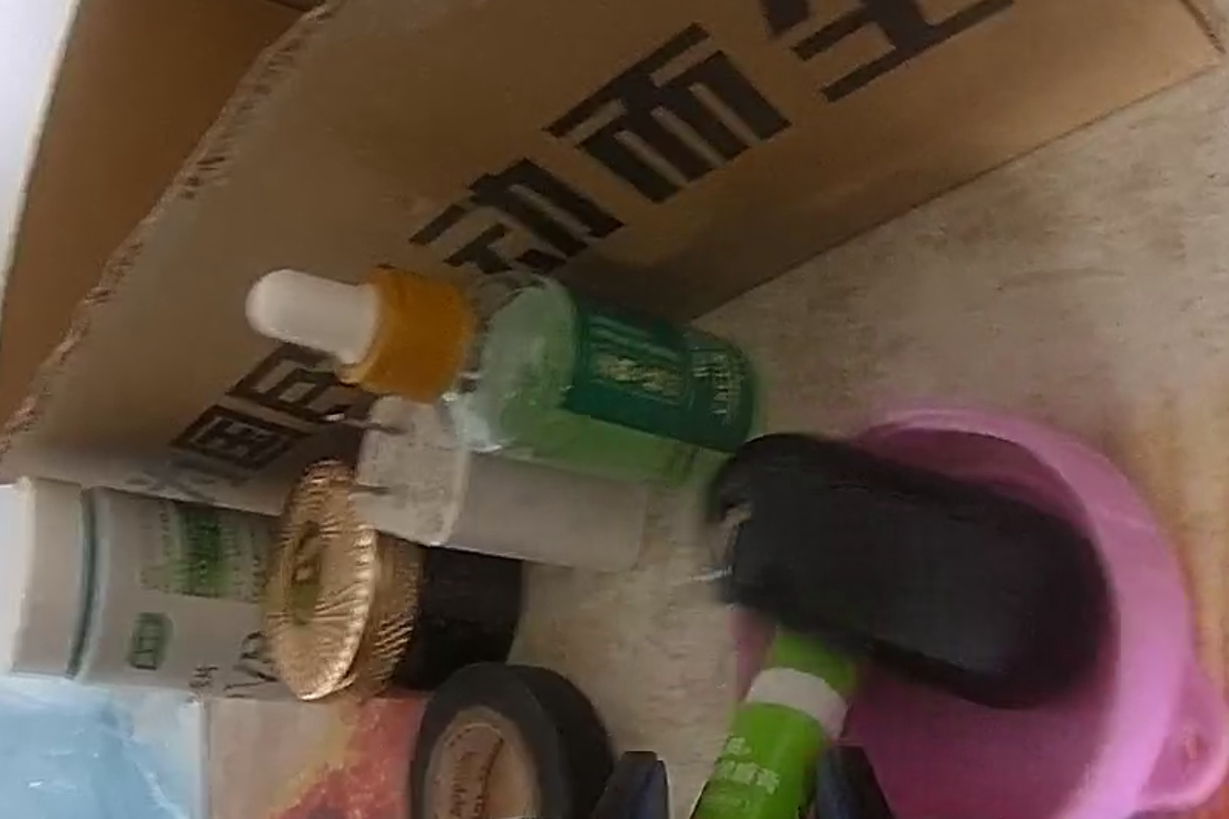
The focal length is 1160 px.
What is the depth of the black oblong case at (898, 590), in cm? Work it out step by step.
Real span ~ 2.4 cm
Edge pixels: (874, 665), (937, 471)
Span in the image = sqrt((937 - 874)**2 + (665 - 471)**2) = 204 px
Distance = focal length * real span / span in the image = 1160 * 2.4 / 204 = 13.6 cm
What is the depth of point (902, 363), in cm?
19.7
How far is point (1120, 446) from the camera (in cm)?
16.6
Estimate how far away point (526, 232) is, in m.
0.189
